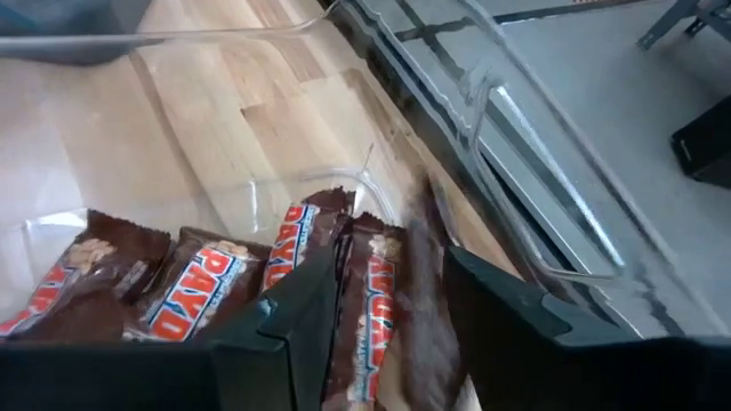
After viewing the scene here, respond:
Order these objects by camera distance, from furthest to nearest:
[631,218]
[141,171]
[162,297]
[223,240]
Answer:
[141,171]
[223,240]
[162,297]
[631,218]

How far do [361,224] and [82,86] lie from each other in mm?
175

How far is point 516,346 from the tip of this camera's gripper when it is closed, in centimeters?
4.5

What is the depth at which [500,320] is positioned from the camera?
73mm

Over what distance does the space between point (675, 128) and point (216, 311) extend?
2388mm

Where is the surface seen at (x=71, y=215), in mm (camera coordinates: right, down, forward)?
(-134, 5, 169)

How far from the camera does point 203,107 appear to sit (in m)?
0.217

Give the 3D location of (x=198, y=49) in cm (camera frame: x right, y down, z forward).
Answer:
(-10.7, -9.9, 23.8)

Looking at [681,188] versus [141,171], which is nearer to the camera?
[141,171]

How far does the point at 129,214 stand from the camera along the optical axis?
175 millimetres

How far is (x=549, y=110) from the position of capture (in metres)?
0.121

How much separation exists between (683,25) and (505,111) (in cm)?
318.0

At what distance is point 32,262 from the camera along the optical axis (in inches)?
6.14

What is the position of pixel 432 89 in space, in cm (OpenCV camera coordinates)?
(4.5, -7.5, 24.6)

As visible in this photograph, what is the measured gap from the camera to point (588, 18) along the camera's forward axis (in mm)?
2222

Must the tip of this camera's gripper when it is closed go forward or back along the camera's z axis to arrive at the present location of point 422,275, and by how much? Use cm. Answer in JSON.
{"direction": "forward", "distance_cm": 4.7}

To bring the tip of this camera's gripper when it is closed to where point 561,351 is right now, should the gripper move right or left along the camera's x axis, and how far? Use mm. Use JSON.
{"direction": "right", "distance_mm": 19}

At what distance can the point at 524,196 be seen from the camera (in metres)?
0.212

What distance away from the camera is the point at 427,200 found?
221 mm

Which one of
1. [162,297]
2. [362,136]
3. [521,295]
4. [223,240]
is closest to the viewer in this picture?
[521,295]

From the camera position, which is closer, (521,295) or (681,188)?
(521,295)

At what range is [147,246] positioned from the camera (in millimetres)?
145

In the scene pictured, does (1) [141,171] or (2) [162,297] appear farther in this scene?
(1) [141,171]

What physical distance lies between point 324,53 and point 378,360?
21.2cm

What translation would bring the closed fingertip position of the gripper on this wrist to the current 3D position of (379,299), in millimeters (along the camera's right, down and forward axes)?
(-4, 19, 38)

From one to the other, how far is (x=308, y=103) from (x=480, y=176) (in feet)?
0.379

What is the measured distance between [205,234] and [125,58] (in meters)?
0.134
